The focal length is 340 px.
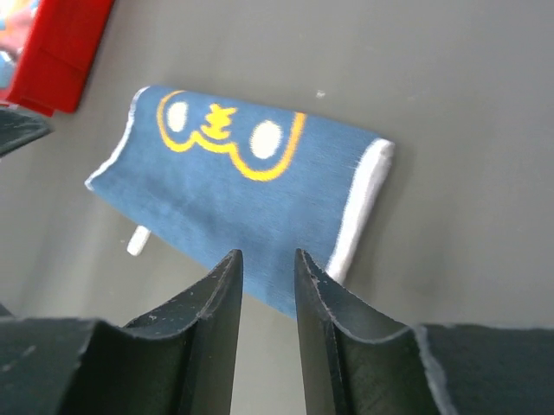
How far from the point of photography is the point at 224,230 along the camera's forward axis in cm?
24.4

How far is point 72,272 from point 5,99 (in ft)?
0.711

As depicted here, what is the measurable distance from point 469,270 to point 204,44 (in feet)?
1.004

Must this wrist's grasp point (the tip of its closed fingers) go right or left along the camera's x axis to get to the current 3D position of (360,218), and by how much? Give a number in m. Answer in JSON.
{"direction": "right", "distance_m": 0.052}

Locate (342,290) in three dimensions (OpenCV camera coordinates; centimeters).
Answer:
(1.9, 2.3, 9.7)

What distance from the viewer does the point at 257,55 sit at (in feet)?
0.957

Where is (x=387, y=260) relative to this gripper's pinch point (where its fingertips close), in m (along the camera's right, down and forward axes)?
(0.069, 0.009, 0.050)

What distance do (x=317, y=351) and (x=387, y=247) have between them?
137 millimetres

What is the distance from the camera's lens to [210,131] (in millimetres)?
269

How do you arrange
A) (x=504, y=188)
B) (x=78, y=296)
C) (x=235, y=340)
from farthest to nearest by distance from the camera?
(x=78, y=296), (x=504, y=188), (x=235, y=340)

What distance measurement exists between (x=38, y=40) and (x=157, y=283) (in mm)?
328

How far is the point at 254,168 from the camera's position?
241 mm

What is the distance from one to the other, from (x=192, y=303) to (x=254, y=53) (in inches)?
10.37

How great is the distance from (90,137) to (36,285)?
0.647 feet

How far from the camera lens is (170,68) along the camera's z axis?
0.358m

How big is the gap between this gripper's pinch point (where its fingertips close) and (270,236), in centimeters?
7.4

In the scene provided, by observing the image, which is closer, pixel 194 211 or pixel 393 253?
pixel 393 253

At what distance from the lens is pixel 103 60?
44.5cm

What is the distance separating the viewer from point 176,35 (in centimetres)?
36.5

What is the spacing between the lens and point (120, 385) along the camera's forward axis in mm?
37

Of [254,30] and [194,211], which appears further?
[254,30]

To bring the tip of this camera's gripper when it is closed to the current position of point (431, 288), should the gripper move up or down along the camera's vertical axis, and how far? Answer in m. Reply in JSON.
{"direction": "down", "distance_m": 0.022}

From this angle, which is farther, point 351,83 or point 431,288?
point 351,83

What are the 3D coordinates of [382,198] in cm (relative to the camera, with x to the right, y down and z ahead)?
(6.5, -0.7, 20.8)

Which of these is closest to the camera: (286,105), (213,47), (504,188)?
(504,188)

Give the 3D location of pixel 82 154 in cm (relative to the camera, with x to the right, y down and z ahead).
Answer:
(-24.3, -7.0, 42.1)

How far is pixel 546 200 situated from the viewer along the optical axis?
0.164 metres
